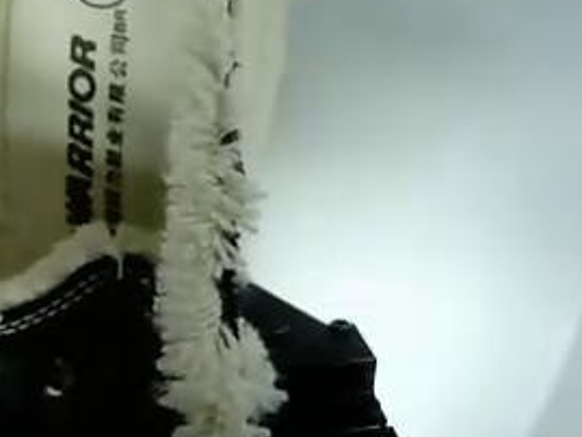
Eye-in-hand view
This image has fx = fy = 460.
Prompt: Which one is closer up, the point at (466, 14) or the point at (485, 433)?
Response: the point at (466, 14)

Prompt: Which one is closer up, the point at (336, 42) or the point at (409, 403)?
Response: the point at (336, 42)

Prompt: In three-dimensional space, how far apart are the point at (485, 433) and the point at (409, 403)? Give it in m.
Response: 0.059 m

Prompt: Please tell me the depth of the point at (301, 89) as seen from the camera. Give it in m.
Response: 0.165 m

